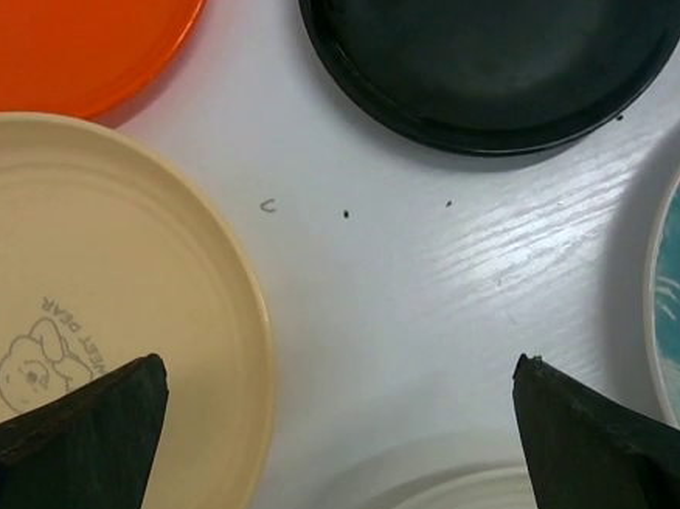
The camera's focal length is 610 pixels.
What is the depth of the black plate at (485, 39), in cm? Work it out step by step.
True size ≈ 13.8 cm
Edges: (311, 39), (677, 39)
Apparent size = 677 − 311 = 366 px
Depth = focal length × true size / apparent size = 610 × 13.8 / 366 = 23.0 cm
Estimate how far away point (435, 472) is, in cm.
23.8
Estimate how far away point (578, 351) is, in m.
0.238
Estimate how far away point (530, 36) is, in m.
0.238
